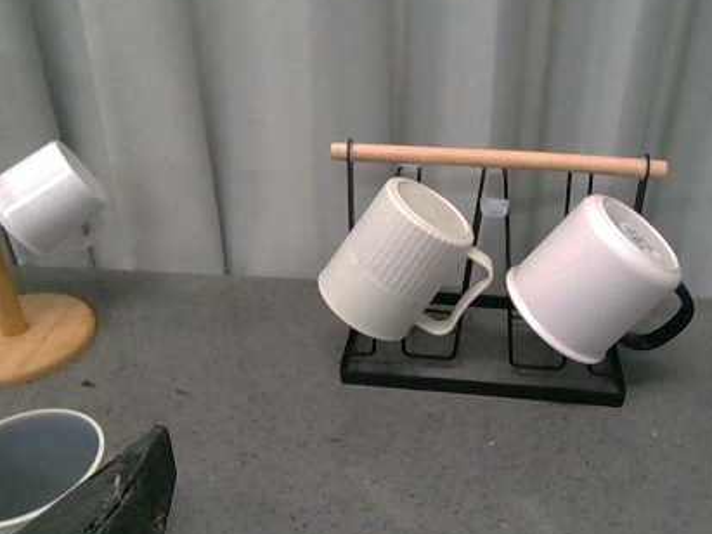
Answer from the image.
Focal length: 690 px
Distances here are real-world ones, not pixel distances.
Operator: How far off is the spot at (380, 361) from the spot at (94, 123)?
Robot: About 35.1 cm, straight-line.
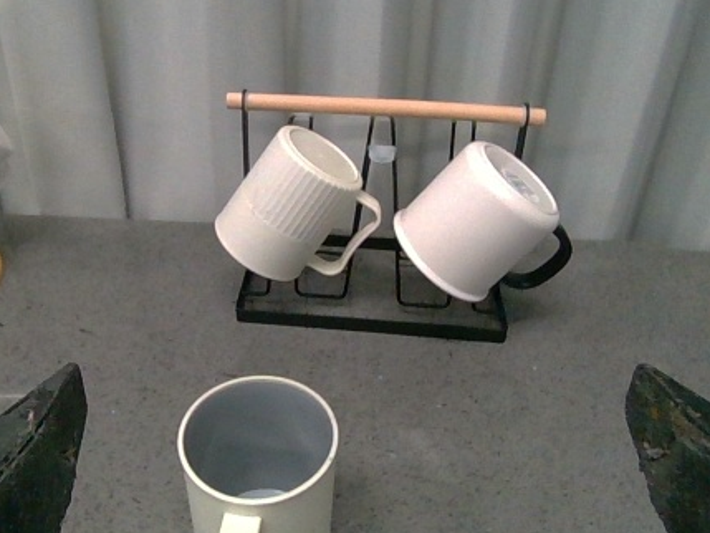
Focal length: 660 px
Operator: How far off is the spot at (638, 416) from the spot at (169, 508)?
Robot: About 36.2 cm, straight-line.
